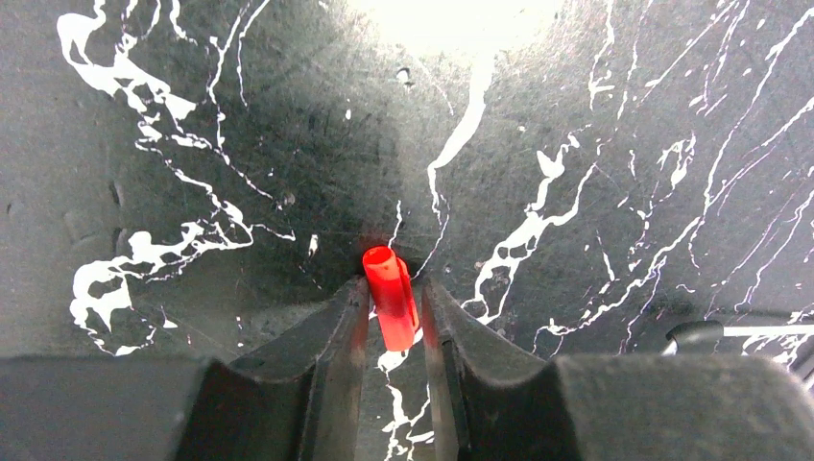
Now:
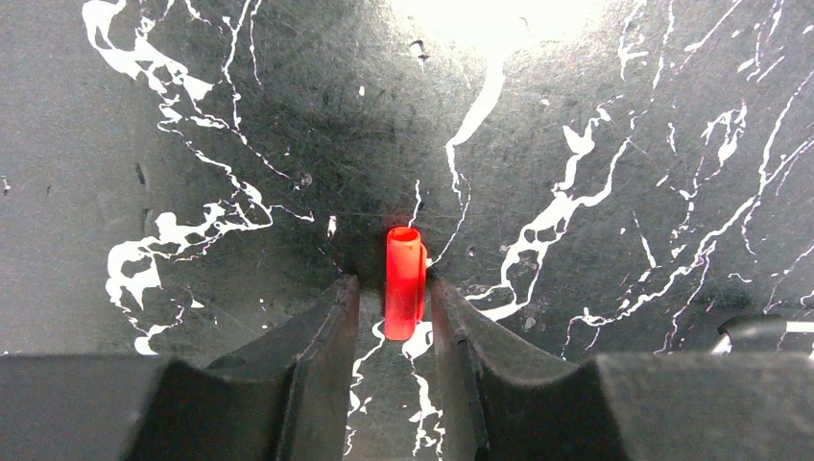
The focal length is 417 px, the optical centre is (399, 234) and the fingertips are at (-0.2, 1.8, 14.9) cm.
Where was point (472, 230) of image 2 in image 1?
[449, 248]
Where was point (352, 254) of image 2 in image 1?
[333, 271]
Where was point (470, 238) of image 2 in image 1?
[447, 255]
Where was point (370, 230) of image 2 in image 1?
[350, 248]
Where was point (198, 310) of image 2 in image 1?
[171, 330]
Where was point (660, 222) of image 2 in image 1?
[620, 239]
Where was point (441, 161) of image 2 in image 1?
[422, 183]
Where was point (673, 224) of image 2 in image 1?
[630, 241]
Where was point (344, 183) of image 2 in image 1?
[327, 203]
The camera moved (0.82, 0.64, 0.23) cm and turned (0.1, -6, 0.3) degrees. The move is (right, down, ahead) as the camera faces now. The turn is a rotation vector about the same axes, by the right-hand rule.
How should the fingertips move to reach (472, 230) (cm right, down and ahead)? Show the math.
Match in image 1: (449, 248)
Lens distortion: small
Corrected for the turn = (449, 248) rotated by (-0.1, 6, -0.3) degrees = (494, 249)
Shift in x = 494 - 472 = 22 px
Pixels from centre = 494 - 399 = 95 px
Depth = (focal length * move right - pixels from centre * move ahead) / shift = (417 * 0.82 - 95 * 0.23) / 22 = (341.94 - 21.85) / 22 = 320.09 / 22 = 14.5 cm
Right of the camera = (x - centre x) * depth / focal length = (472 - 399) * 14.5 / 417 = 2.5 cm
Down from the camera = (y - centre y) * depth / focal length = (230 - 234) * 14.5 / 417 = -0.1 cm
From the fingertips = (right, down, depth) - fingertips = (2.5, -0.1, 14.5) - (-0.2, 1.8, 14.9) = (2.7, -1.9, -0.4) cm
Is that point where the fingertips would close? maybe
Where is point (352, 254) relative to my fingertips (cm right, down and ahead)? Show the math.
Match in image 1: (333, 271)
Lens distortion: small
Corrected for the turn = (333, 271) rotated by (-0.1, 6, -0.3) degrees = (377, 272)
Shift in x = 377 - 352 = 25 px
Pixels from centre = 377 - 399 = -22 px
Depth = (focal length * move right - pixels from centre * move ahead) / shift = (417 * 0.82 - (-22) * 0.23) / 25 = (341.94 - (-5.06)) / 25 = 347 / 25 = 13.9 cm
Right of the camera = (x - centre x) * depth / focal length = (352 - 399) * 13.9 / 417 = -1.6 cm
Down from the camera = (y - centre y) * depth / focal length = (254 - 234) * 13.9 / 417 = 0.7 cm
From the fingertips = (right, down, depth) - fingertips = (-1.6, 0.7, 13.9) - (-0.2, 1.8, 14.9) = (-1.4, -1.1, -1.0) cm
Is that point where the fingertips would close? maybe
